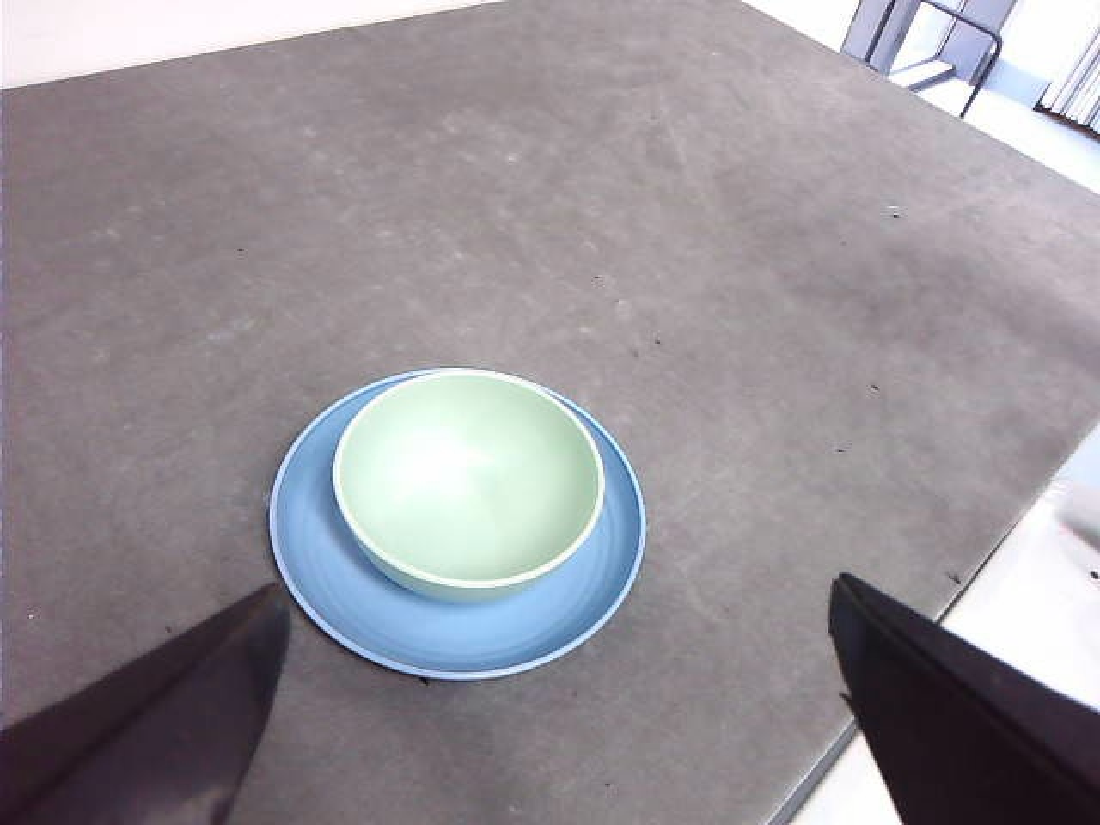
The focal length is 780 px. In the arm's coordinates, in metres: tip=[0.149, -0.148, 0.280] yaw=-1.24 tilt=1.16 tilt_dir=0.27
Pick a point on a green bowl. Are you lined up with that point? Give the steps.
Green bowl: pixel (468, 482)
Spot straight below the gripper: below the picture
Offset right in the picture ≈ -0.023 m
Offset up in the picture ≈ 0.234 m
Picture right, in the arm's axes = (cos(yaw), sin(yaw)) = (cos(-1.24), sin(-1.24)) = (0.325, -0.946)
Picture up, in the arm's axes = (-sin(yaw), cos(yaw)) = (0.946, 0.325)
Move = offset right × picture right + offset up × picture up = -0.023 × (0.325, -0.946) + 0.234 × (0.946, 0.325) = (0.214, 0.098) m
Goal = tip + move = (0.149, -0.148) + (0.214, 0.098) = (0.363, -0.050) m
Distance to move = √(0.214² + 0.098²) = 0.235 m
Lined up (within 0.02 m)? 0.235 ≥ 0.02, so no
